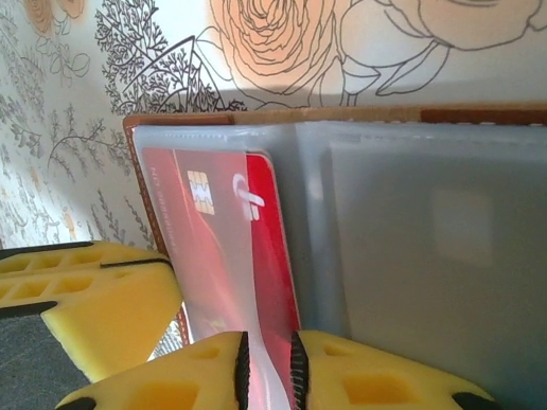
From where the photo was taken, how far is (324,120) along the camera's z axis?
0.08 metres

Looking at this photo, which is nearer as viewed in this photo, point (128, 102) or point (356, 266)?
point (356, 266)

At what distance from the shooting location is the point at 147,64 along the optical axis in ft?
0.41

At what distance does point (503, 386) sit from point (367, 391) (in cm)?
2.1

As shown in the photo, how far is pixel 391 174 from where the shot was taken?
64 millimetres

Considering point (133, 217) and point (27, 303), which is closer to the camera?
point (27, 303)

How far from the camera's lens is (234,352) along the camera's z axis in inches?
3.10

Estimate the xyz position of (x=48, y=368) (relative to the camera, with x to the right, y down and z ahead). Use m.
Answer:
(-0.060, 0.044, 0.110)

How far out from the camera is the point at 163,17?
0.11m

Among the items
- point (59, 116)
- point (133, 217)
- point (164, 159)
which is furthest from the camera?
point (59, 116)

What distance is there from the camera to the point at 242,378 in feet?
0.26

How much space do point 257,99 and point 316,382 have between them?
0.06m

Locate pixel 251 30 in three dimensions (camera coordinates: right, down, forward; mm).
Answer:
(-5, -38, 88)

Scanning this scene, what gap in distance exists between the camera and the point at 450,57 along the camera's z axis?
0.06m

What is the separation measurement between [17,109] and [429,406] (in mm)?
283

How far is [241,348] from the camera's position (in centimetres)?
8.2

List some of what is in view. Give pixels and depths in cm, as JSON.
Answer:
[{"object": "red card", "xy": [233, 277], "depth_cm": 9.9}]

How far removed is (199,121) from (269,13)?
0.115 feet
